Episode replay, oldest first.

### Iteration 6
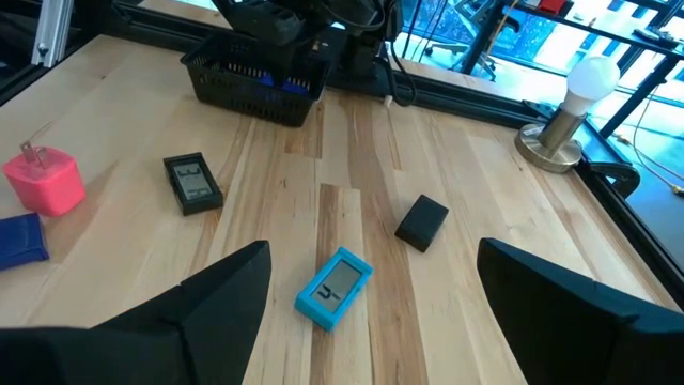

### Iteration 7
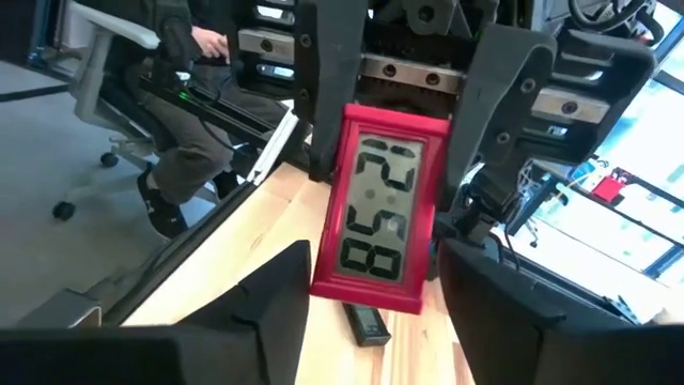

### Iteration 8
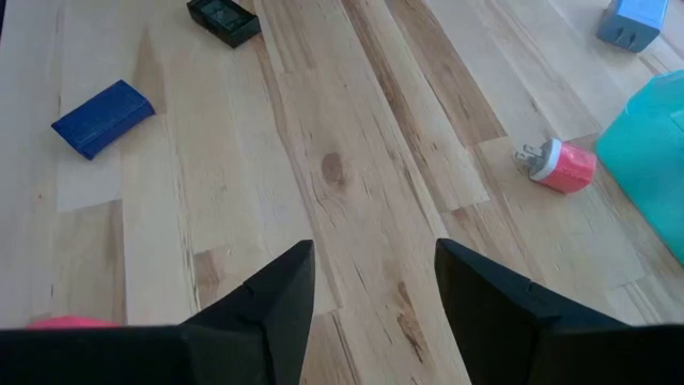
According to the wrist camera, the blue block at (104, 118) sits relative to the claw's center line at 1.7 cm up.
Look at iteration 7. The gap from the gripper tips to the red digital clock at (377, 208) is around 1.4 cm.
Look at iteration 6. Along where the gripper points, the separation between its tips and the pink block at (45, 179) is 13.7 cm.
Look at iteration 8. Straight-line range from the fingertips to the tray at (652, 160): 25.2 cm.
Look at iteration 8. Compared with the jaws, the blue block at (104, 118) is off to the left.
